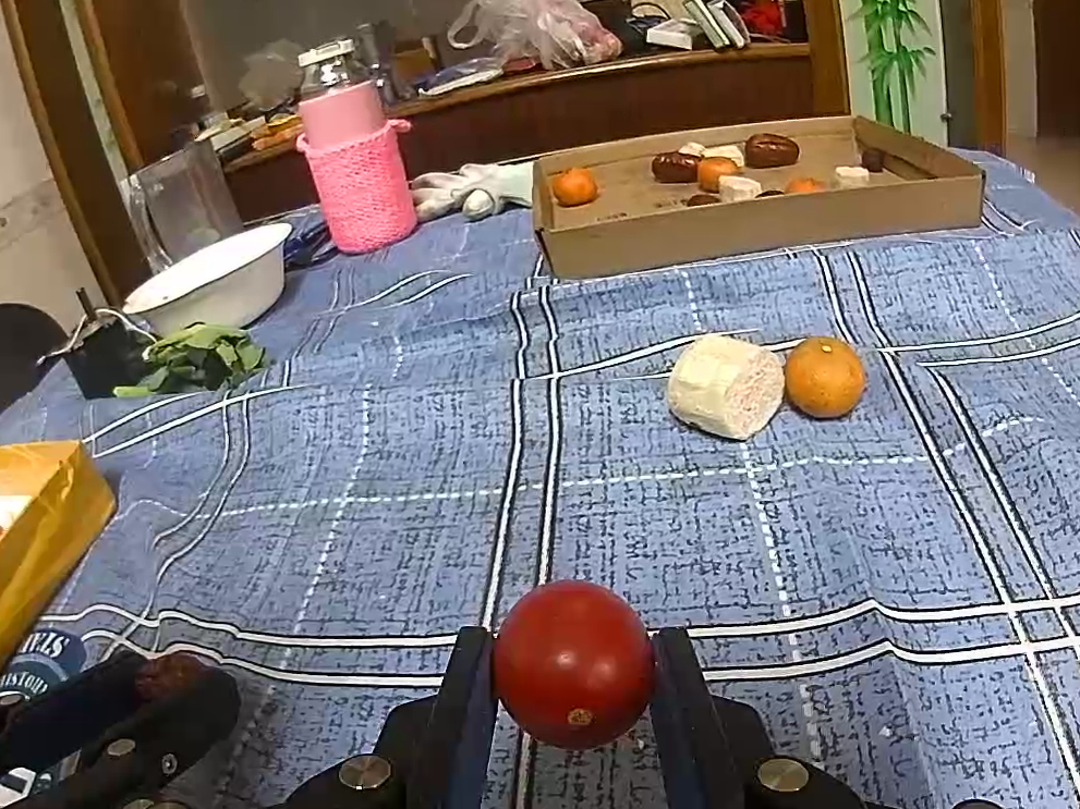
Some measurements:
Which way should the camera pan to push the white chunk further from the centre of the view, right or left?
Left.
After the loose orange located at (x=824, y=377) and the round red fruit located at (x=573, y=663) trade places, the loose orange located at (x=824, y=377) ends up on which side of where it started in the image, left or right?
Left.
Which would survive longer if the image were gradually cropped from the right: the round red fruit located at (x=573, y=663) or the loose orange located at (x=824, y=377)?
The round red fruit.
If both were identical tools, which would look larger to this wrist camera, the white chunk or the round red fruit located at (x=573, y=663)?
The round red fruit.
Starting at the camera, which would the arm touch after the longer straight move, the loose orange located at (x=824, y=377) or the round red fruit located at (x=573, y=663)?
The loose orange.
